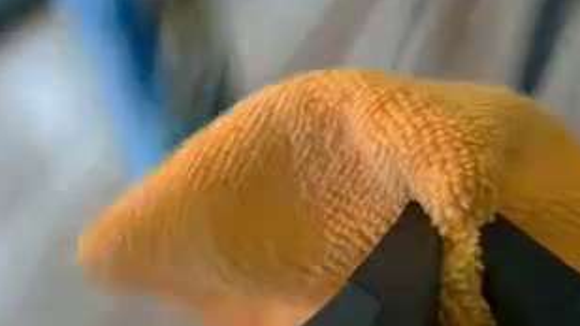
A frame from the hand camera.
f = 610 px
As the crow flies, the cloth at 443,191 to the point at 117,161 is 37.2 cm.
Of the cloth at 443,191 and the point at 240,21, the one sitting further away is the point at 240,21.
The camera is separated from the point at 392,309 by 6.7 cm.
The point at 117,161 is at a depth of 43.7 cm.
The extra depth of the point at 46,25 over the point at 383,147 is 51.8 cm.
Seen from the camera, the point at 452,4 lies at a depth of 56.1 cm.
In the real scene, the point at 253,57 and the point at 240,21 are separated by 7.5 cm, point to point.
